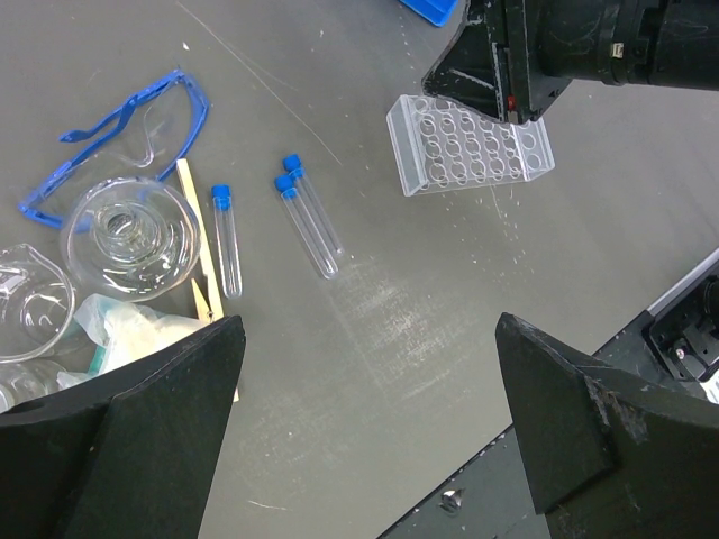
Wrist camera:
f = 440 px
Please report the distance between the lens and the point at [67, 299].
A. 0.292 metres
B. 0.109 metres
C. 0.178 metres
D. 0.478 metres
A. 0.292 metres
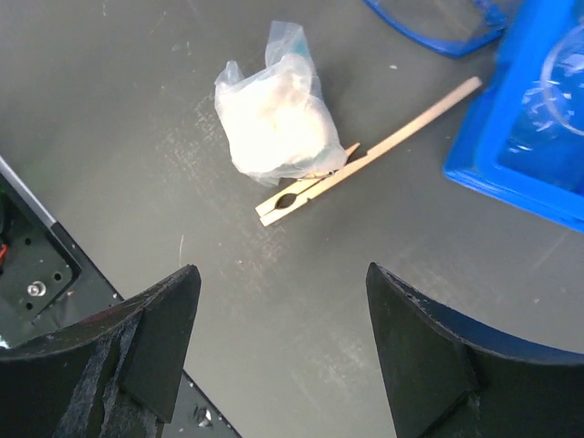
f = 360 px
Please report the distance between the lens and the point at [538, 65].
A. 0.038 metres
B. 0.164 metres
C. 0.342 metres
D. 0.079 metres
B. 0.164 metres
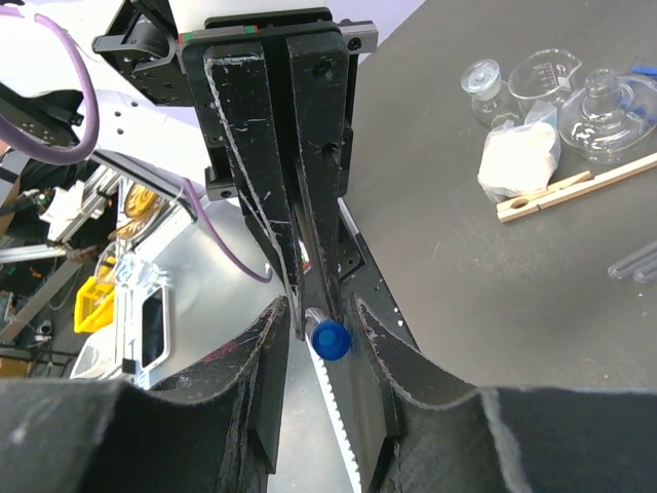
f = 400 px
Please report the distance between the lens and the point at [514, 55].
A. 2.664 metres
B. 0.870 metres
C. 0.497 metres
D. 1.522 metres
C. 0.497 metres
